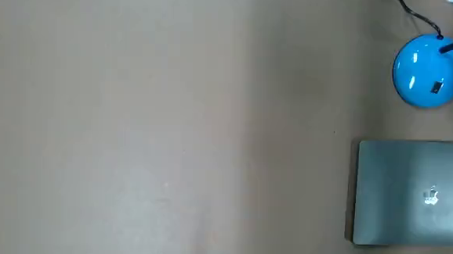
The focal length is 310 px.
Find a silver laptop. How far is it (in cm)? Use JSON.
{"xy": [411, 187], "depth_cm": 60.9}
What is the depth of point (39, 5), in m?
0.563
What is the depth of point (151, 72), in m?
0.581
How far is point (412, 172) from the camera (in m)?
0.605
